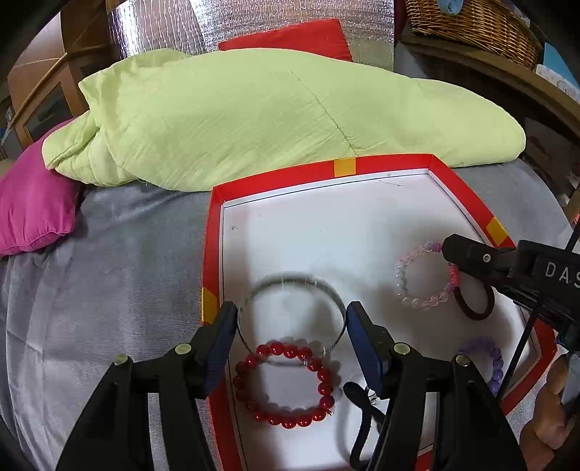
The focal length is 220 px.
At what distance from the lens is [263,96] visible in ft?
0.640

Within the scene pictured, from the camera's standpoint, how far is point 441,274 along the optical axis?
153mm

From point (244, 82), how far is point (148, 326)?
0.860 feet

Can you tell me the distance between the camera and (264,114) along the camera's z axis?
0.206m

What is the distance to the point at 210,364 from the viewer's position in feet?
0.238

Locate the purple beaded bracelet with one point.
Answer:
(489, 358)

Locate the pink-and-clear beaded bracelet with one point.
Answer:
(424, 275)

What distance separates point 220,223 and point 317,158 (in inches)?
5.23

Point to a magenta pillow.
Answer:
(32, 206)

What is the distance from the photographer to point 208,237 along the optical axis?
0.176 meters

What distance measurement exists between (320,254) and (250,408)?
13.0cm

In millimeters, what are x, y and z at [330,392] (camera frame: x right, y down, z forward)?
(25, 89, 116)

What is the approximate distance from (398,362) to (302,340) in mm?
84

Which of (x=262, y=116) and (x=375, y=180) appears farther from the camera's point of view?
(x=375, y=180)

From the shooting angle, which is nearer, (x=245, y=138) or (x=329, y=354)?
(x=329, y=354)

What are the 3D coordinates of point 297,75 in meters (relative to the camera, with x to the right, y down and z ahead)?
(0.008, -0.192, 0.192)

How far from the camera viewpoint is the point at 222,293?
0.564 feet

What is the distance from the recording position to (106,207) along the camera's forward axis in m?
0.277

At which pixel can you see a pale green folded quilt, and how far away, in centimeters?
(272, 116), 20.9 centimeters

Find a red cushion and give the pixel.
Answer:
(290, 36)

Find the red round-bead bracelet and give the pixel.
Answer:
(284, 386)

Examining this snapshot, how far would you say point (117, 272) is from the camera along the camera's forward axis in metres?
0.205

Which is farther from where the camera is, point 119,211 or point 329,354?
point 119,211
